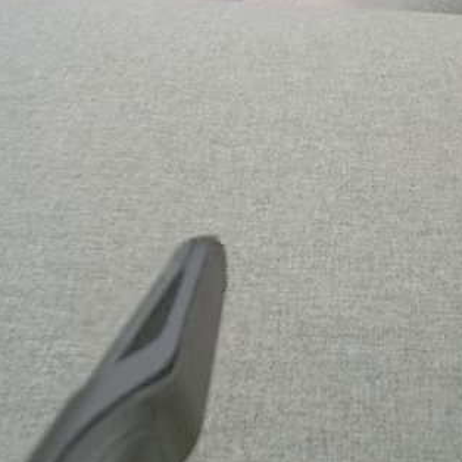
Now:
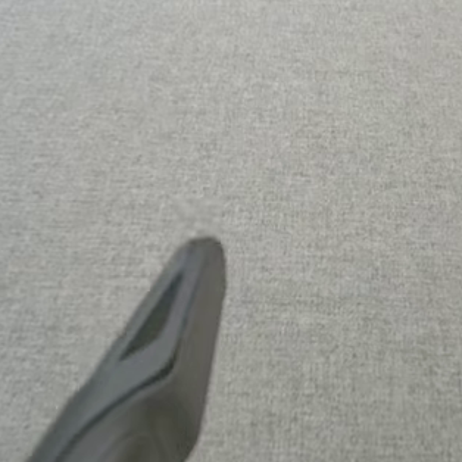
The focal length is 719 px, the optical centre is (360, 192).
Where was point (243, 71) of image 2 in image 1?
[292, 134]
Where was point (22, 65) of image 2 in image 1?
[98, 132]
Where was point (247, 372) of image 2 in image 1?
[303, 396]
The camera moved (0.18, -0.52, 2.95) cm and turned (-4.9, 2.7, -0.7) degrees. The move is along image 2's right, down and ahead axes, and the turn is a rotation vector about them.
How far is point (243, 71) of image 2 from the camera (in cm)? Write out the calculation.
Match in image 1: (292, 134)
Lens distortion: small
With the camera's turn undone = (292, 134) rotated by (4.9, -2.7, 0.7) degrees = (258, 70)
Shift in x = 258 - 243 = 15 px
Pixels from centre = 258 - 360 = -102 px
Depth = (focal length * move right - pixels from centre * move ahead) / shift = (719 * 0.18 - (-102) * 2.95) / 15 = (129.42 - (-300.9)) / 15 = 430.32 / 15 = 28.7 cm
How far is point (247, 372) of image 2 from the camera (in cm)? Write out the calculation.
Match in image 1: (303, 396)
Lens distortion: small
With the camera's turn undone = (303, 396) rotated by (4.9, -2.7, 0.7) degrees = (268, 331)
Shift in y = 331 - 372 = -41 px
Pixels from centre = 331 - 192 = 139 px
Depth = (focal length * move down - pixels from centre * move ahead) / shift = (719 * (-0.52) - 139 * 2.95) / (-41) = (-373.88 - 410.05) / (-41) = -783.93 / (-41) = 19.1 cm
